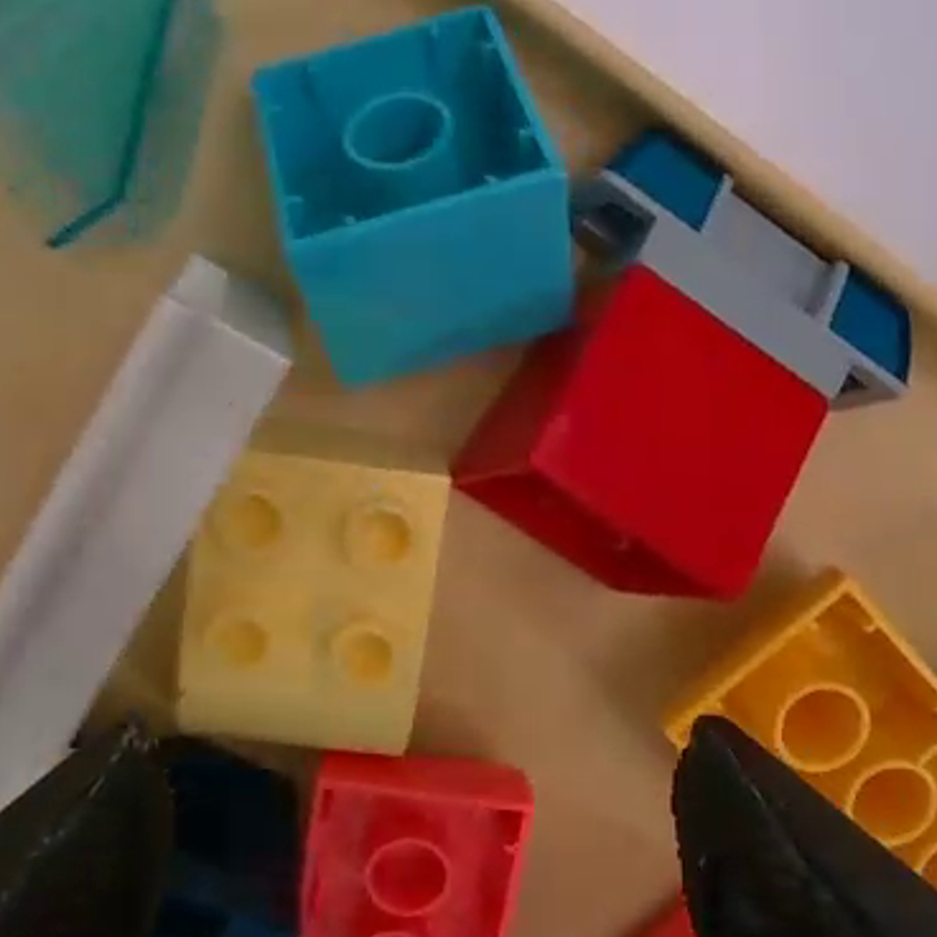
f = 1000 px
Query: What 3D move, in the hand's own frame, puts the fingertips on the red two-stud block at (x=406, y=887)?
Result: Move the gripper 2 mm left, 56 mm down and 31 mm forward.
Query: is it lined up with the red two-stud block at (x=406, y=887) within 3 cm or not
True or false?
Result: false
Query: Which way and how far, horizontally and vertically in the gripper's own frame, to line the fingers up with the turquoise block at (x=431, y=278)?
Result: The alignment correction needed for the turquoise block at (x=431, y=278) in the tool frame is 2 mm right and 35 mm up.
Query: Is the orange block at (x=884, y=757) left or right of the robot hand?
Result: The answer is right.
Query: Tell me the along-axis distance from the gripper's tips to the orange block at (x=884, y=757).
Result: Still 32 mm.
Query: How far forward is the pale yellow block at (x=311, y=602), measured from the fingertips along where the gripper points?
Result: Around 36 mm forward.
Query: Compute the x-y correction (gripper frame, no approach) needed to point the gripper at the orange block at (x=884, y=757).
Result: To center the orange block at (x=884, y=757) on the tool axis, the gripper moves 65 mm right and 31 mm down.
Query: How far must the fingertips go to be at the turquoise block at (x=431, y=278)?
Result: The gap is 55 mm.
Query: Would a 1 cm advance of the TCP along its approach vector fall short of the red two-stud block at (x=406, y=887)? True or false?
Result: true
